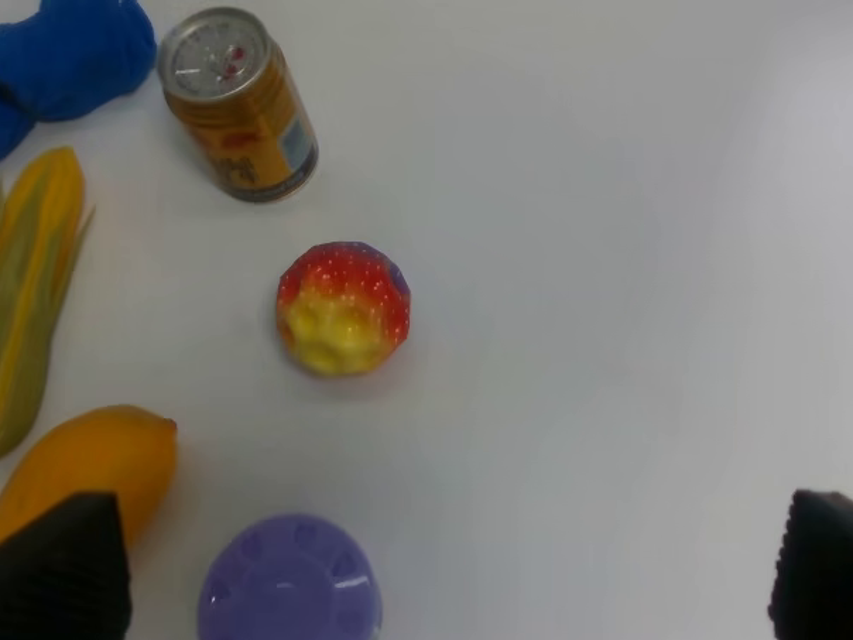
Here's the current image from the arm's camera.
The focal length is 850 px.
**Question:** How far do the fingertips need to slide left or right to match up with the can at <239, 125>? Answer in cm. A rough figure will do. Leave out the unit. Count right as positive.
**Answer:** -10

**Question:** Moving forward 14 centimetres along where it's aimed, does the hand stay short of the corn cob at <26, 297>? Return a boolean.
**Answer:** true

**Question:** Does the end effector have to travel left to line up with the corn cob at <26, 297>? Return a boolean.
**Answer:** true

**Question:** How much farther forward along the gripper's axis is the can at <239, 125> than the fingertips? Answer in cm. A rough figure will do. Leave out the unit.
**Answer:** 33

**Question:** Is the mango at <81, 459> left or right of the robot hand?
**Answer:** left

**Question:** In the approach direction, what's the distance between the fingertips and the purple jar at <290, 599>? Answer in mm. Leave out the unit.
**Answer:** 168

